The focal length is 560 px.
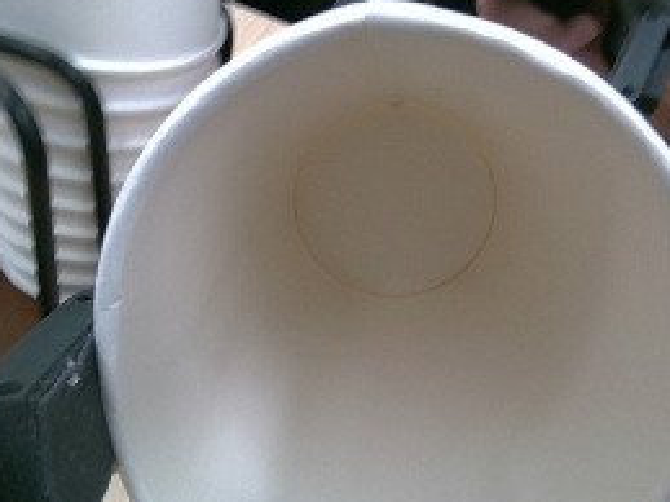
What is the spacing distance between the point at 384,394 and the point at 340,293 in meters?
0.032

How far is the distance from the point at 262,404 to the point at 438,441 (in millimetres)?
32

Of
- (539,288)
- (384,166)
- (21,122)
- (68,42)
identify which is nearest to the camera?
(539,288)

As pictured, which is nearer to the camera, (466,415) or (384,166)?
(466,415)

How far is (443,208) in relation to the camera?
0.413 feet

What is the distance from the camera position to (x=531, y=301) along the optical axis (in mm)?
100

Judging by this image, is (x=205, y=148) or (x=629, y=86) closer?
(x=205, y=148)

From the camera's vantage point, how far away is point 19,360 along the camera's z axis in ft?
0.213

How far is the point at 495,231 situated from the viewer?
123mm

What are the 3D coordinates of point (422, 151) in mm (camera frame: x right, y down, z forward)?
(18, -20, 115)

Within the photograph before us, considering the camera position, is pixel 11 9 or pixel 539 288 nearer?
pixel 539 288

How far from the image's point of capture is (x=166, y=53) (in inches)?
7.00

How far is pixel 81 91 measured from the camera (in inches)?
6.46

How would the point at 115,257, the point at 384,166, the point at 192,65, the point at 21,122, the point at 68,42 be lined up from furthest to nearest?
1. the point at 192,65
2. the point at 68,42
3. the point at 21,122
4. the point at 384,166
5. the point at 115,257

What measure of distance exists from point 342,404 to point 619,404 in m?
0.048

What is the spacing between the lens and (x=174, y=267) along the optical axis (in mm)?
81

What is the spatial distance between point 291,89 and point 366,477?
0.064m

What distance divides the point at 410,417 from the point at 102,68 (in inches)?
5.35

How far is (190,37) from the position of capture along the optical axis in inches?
7.23

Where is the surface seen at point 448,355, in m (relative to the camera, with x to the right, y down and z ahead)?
(0.023, 0.021, 0.114)

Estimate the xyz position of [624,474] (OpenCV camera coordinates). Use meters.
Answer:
(0.038, 0.029, 0.074)

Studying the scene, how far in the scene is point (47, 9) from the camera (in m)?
0.157
